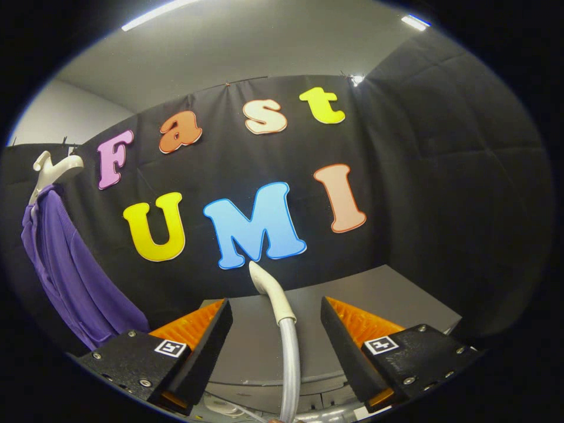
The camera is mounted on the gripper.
<question>In this picture, how far from the camera is point column 128, row 123? No need to be exact. Write numbers in words.</question>
<answer>Sixty-four centimetres</answer>
<question>Depth to point column 197, row 304, please. No need to be exact. Write numbers in words.</question>
<answer>Sixty-three centimetres</answer>
<question>Figure out whether point column 324, row 222 or point column 363, row 299 is nearer the camera.</question>
<answer>Point column 363, row 299</answer>
<question>Camera-wise, point column 259, row 358 or point column 396, row 111, which is closer?</question>
<answer>Point column 259, row 358</answer>
<question>Under 30 centimetres from the camera, point column 168, row 136? Yes or no?</question>
<answer>No</answer>
<question>Point column 259, row 358 to point column 396, row 111, how far? No need to be exact. Write numbers in words.</question>
<answer>One hundred centimetres</answer>
